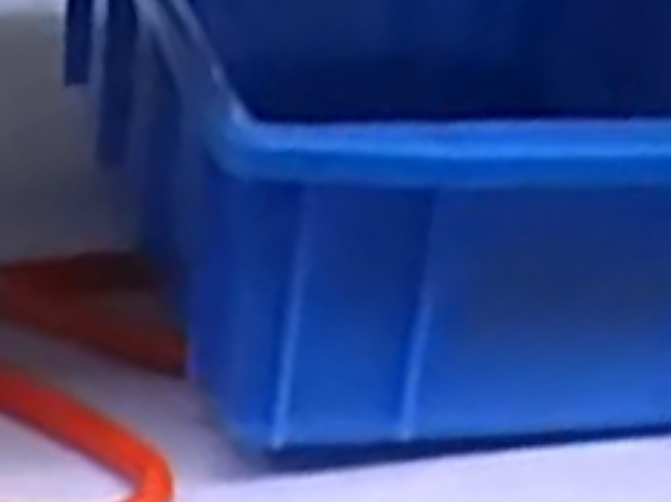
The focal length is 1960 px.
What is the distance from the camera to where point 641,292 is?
0.352 m

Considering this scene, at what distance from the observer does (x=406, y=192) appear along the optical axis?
32.3 cm

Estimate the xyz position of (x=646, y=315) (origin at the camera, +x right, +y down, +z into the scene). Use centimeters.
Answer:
(5.6, 1.1, 35.5)

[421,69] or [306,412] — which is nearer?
[306,412]

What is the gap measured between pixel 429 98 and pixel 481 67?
0.052ft

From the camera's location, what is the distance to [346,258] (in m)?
0.327

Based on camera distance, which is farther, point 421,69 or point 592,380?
point 421,69

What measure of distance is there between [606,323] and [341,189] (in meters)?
0.063

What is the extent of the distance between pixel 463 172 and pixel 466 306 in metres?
0.031

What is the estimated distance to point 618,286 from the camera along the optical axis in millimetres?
349

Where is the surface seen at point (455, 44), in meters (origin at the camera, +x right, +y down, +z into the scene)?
(0.031, -0.054, 0.509)

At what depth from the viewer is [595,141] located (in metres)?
0.320

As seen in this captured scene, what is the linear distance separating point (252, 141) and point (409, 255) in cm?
3.8

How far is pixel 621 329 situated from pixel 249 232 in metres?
0.073

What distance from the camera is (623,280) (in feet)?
1.143

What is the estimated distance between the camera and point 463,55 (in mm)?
511

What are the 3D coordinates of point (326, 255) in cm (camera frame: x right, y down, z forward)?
(-0.1, 0.1, 32.5)

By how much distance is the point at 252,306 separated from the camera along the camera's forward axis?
0.333m

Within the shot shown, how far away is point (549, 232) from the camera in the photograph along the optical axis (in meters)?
0.337
